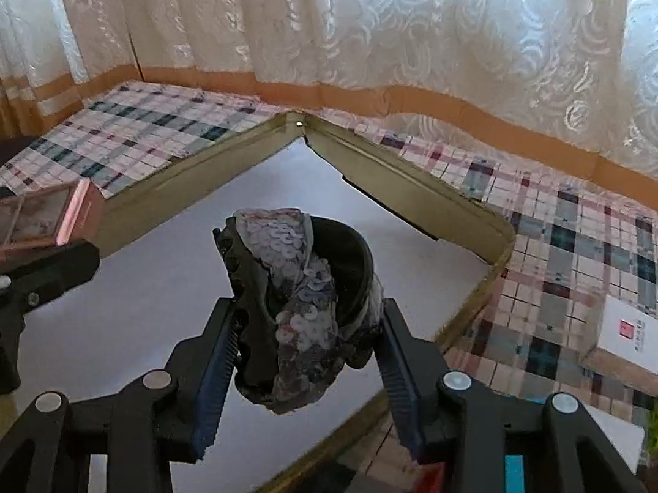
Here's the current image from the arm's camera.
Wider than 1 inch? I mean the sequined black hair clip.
yes

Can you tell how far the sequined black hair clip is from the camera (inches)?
The sequined black hair clip sits 3.7 inches from the camera.

